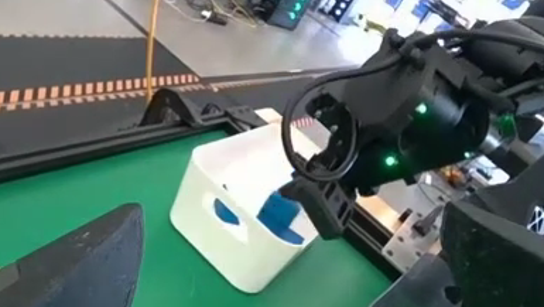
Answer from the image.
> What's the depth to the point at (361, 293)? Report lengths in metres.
0.530
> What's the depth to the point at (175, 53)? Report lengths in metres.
2.918
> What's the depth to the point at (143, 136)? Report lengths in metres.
0.536
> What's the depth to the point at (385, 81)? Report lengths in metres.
0.333
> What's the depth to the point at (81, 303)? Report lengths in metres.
0.075
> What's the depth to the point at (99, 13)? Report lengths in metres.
2.766
